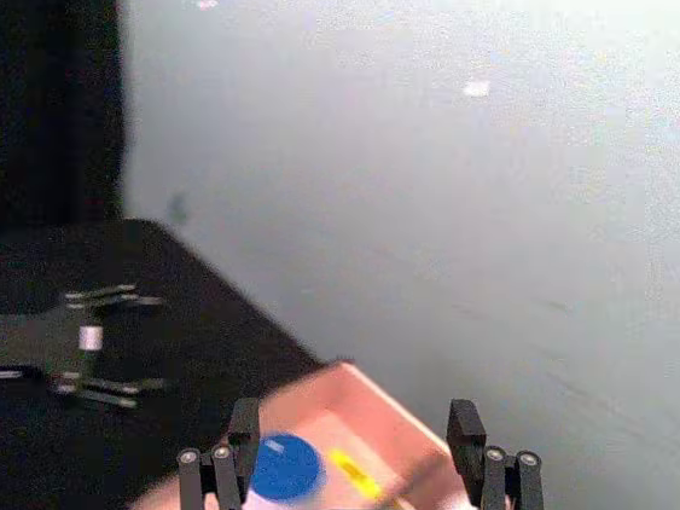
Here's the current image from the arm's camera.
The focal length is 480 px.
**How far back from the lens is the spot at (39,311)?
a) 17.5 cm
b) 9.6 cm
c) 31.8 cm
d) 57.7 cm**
d)

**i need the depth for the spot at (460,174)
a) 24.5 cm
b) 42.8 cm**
b)

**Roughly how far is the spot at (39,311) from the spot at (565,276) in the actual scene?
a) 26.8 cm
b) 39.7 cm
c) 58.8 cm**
c)

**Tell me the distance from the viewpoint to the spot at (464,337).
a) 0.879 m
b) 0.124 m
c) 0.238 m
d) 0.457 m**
d)

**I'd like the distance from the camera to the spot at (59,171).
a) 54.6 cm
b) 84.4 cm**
b)

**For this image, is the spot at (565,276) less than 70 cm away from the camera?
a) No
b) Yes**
b)

